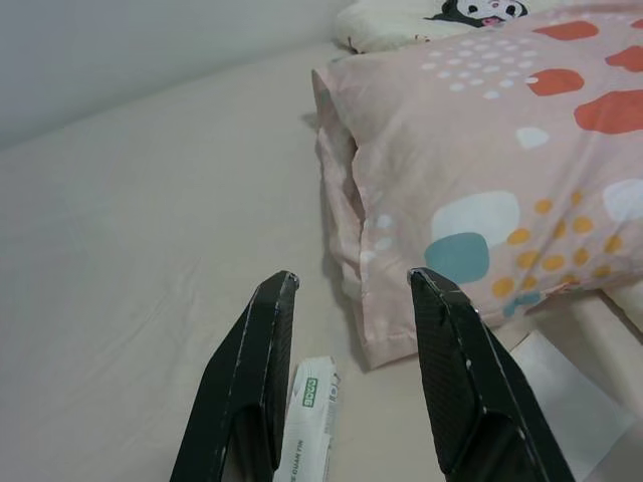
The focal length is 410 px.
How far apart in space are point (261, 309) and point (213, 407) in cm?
2.3

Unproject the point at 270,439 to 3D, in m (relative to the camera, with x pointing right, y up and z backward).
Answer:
(-0.010, -0.036, -0.073)

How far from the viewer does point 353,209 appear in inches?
16.70

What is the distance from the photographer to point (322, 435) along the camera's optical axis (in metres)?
0.330

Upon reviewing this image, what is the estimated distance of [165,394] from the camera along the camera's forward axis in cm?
39.9

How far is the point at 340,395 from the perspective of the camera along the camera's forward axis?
369 millimetres

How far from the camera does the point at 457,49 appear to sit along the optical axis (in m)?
0.462

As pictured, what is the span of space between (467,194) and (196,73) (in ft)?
2.301

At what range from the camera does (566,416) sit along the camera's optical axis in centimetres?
34.4

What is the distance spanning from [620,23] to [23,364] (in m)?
0.757

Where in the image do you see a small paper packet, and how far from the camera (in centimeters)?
(308, 416), 33.6 centimeters

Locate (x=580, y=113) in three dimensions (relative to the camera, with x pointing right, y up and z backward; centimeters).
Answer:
(22.2, 11.0, -35.4)

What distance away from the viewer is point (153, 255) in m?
0.516

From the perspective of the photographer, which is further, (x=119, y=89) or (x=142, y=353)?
(x=119, y=89)

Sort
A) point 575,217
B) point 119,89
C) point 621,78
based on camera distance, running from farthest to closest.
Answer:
point 119,89 → point 621,78 → point 575,217

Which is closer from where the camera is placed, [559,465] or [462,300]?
[559,465]

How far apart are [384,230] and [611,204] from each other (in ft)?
0.594

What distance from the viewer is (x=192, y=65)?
2.724 feet
